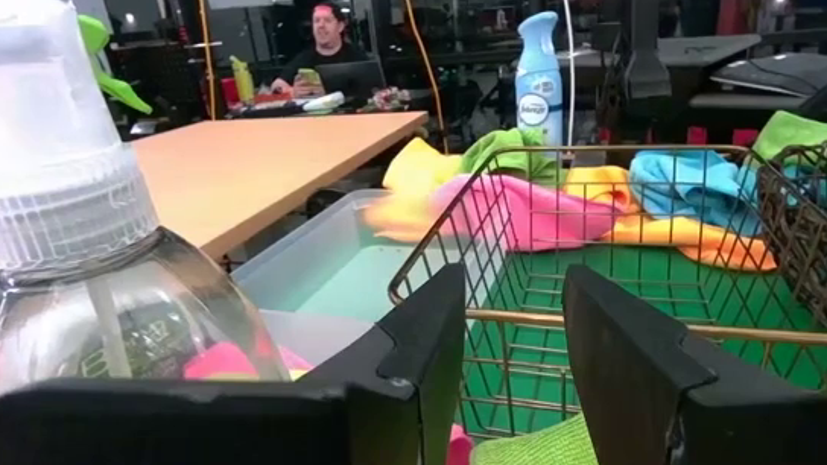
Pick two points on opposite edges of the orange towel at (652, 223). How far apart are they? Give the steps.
Actual span: about 22.2 cm
Edges: (567, 179), (739, 269)
Span in pixels = sqrt((739 - 567)^2 + (269 - 179)^2) = 194 px
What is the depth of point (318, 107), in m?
2.13
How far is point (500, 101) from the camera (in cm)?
350.4
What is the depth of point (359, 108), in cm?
212.2
